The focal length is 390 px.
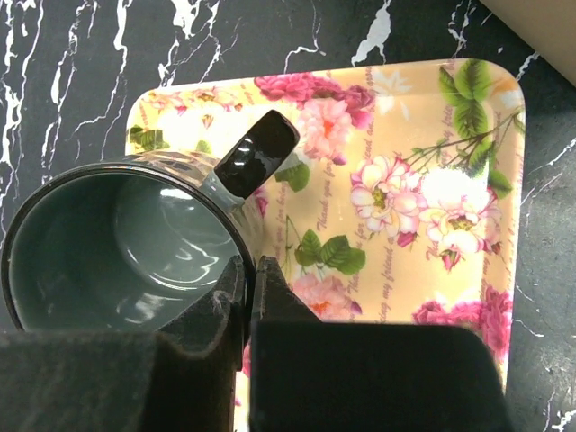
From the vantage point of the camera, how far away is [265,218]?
0.215 meters

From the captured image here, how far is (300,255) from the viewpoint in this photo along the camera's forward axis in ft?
0.678

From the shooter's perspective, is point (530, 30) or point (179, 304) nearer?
point (530, 30)

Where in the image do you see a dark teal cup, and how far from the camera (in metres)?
(117, 253), 0.172 metres

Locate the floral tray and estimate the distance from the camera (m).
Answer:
(432, 135), 0.181 m

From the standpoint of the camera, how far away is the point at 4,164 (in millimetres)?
320

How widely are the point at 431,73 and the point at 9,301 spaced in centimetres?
18.9

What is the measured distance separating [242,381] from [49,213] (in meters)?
0.097

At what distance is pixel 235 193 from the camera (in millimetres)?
132

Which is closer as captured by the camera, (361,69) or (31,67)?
(361,69)

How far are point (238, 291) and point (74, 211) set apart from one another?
8.4 cm

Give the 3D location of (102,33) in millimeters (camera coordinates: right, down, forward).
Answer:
(-132, -129, 272)

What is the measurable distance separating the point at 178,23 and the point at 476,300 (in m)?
0.231

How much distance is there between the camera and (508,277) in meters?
0.162

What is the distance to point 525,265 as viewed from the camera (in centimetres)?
17.0

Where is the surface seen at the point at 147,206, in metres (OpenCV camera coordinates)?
(-0.062, -0.004, 0.170)

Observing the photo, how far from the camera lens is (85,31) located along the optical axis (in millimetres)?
278

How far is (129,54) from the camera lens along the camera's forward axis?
10.29 inches

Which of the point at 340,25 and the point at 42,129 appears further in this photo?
the point at 42,129
